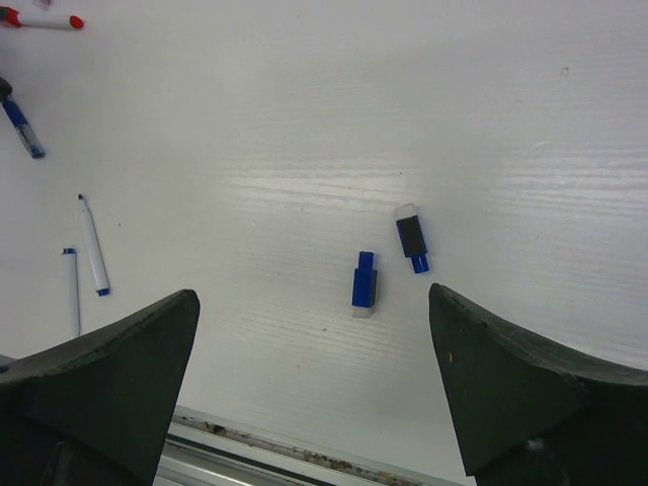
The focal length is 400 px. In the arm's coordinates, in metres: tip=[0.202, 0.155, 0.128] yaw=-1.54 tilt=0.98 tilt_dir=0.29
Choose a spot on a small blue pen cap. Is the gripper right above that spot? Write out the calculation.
Small blue pen cap: pixel (366, 277)
Where the gripper would land: (377, 286)
Offset right in the picture ≈ -0.005 m
Offset up in the picture ≈ 0.005 m
Picture right, in the arm's axes = (cos(yaw), sin(yaw)) = (cos(-1.54), sin(-1.54)) = (0.031, -1.000)
Picture up, in the arm's axes = (-sin(yaw), cos(yaw)) = (1.000, 0.031)
Move = offset right · picture right + offset up · picture up = -0.005 · (0.031, -1.000) + 0.005 · (1.000, 0.031) = (0.005, 0.005) m
Goal = tip + move = (0.202, 0.155) + (0.005, 0.005) = (0.207, 0.160) m
Length of the move = √(0.005² + 0.005²) = 0.007 m
Lined up (within 0.02 m)? 0.007 < 0.02, so yes
